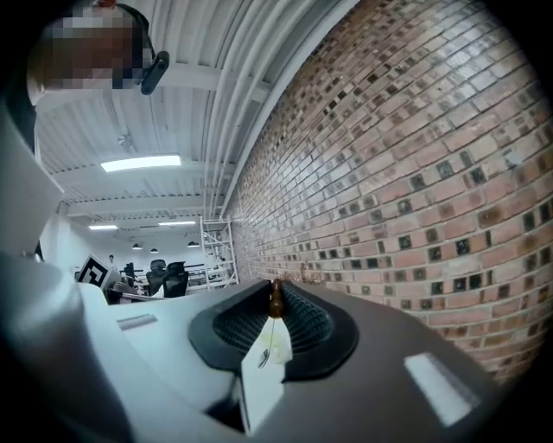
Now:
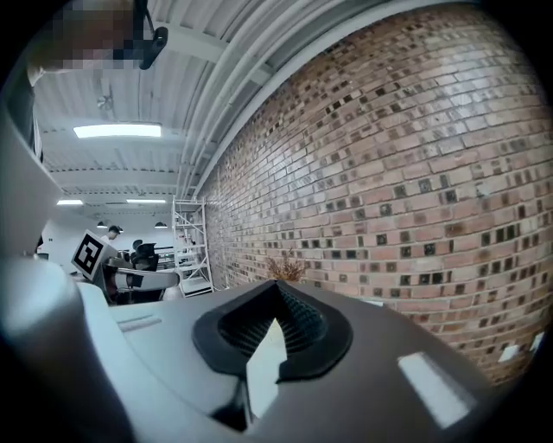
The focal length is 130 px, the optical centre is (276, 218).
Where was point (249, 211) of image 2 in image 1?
[267, 225]
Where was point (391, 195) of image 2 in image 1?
[408, 188]
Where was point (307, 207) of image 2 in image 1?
[320, 215]
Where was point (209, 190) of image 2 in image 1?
[233, 209]
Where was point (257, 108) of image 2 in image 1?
[263, 125]
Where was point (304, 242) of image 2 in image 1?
[321, 253]
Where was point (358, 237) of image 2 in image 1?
[377, 242]
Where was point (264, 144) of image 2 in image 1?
[273, 158]
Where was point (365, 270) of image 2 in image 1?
[389, 280]
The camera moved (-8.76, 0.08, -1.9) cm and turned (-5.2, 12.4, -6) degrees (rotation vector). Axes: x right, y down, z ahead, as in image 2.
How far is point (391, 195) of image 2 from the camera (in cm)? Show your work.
Same point in image 1: (408, 188)
Lens distortion: too large to triangulate
Depth ~ 42.5 cm
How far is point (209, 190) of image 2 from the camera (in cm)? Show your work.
Same point in image 1: (233, 209)
Lens distortion: small
Without the rotation = (233, 209) rotated by (5.2, -12.4, 6) degrees = (200, 189)
Parallax in x = 200 - 209 = -9 px, too small to triangulate
Depth ~ 224.1 cm
